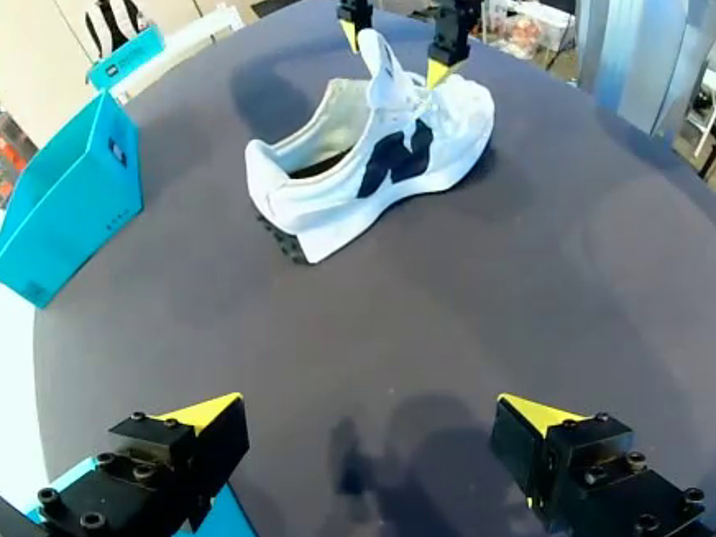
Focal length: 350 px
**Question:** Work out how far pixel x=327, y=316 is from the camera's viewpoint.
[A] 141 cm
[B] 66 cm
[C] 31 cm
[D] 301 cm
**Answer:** C

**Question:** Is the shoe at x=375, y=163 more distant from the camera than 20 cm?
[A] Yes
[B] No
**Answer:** A

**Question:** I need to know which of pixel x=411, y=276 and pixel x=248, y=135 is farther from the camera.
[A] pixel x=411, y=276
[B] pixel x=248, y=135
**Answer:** B

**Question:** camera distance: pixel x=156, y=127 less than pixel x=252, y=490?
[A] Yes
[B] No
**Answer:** B

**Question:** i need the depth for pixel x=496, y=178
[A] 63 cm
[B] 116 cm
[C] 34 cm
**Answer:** C

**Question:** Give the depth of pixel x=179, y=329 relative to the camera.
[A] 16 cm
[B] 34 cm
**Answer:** B

